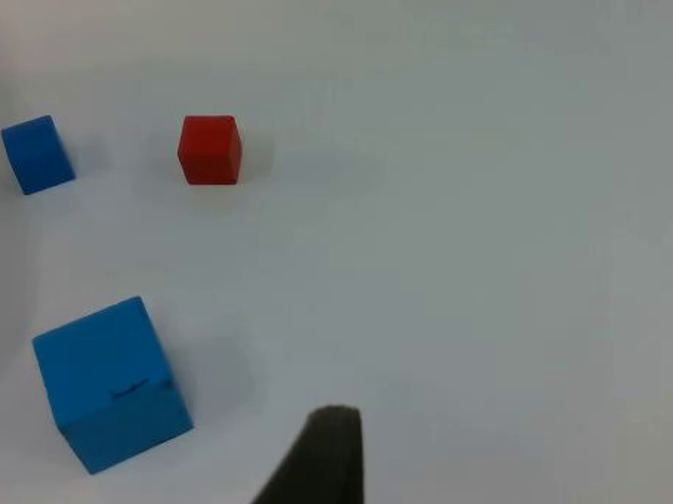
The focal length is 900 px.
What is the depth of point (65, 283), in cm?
47.9
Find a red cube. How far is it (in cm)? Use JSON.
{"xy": [207, 148], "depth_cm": 50.3}
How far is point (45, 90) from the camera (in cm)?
57.9
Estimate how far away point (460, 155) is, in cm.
53.2
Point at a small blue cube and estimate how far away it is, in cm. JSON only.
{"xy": [36, 154], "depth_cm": 50.6}
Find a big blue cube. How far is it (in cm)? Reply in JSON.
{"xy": [111, 383], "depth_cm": 38.5}
